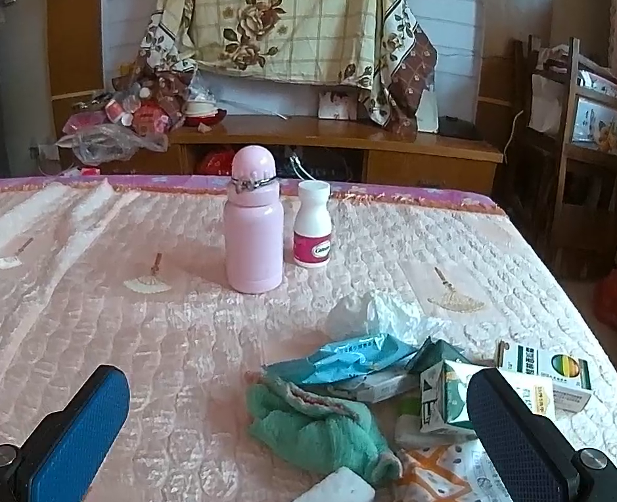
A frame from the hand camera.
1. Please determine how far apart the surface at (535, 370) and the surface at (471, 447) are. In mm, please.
125mm
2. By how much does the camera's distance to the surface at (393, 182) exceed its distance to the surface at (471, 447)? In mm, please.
1277mm
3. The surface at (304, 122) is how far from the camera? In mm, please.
1667mm
